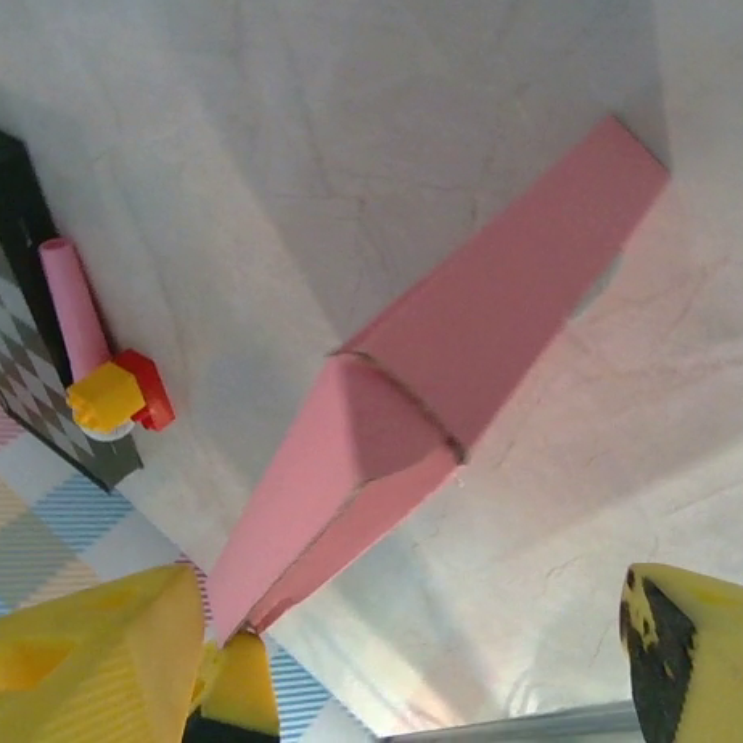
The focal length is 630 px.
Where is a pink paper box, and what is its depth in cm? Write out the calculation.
Pixel: (398, 406)
Edge pixels: (365, 327), (478, 439)
Size in pixels = √((478 - 365)² + (439 - 327)²) = 159 px
True size ≈ 2.9 cm
Distance = focal length · true size / size in pixels = 630 · 2.9 / 159 = 11.5 cm
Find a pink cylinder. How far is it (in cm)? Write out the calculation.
Pixel: (69, 288)
Edge pixels: (57, 238), (92, 368)
Size in pixels = √((92 - 57)² + (368 - 238)²) = 135 px
True size ≈ 10.6 cm
Distance = focal length · true size / size in pixels = 630 · 10.6 / 135 = 49.5 cm
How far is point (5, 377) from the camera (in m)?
0.619
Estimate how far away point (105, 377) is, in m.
0.478
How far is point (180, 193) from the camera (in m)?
0.344
